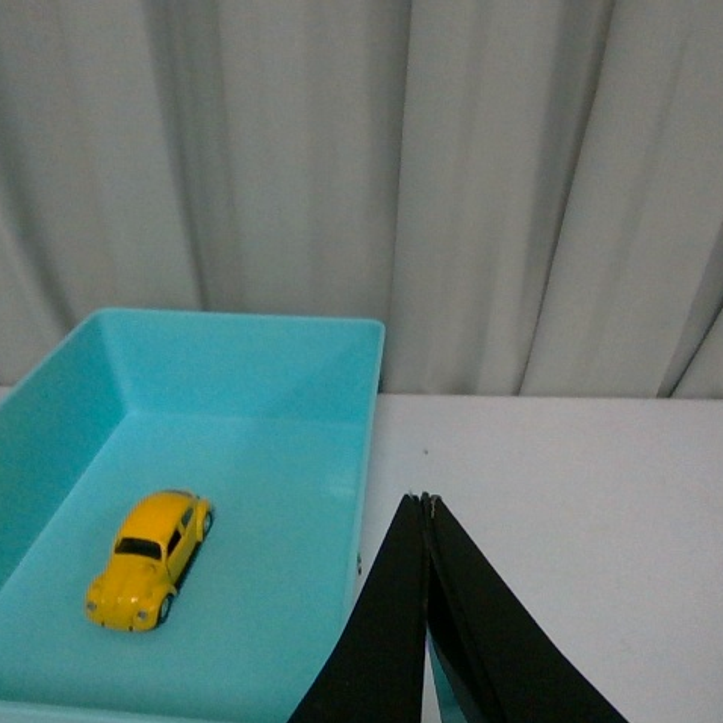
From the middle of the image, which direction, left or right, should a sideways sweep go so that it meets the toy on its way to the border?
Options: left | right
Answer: left
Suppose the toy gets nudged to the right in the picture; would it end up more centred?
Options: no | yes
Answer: yes
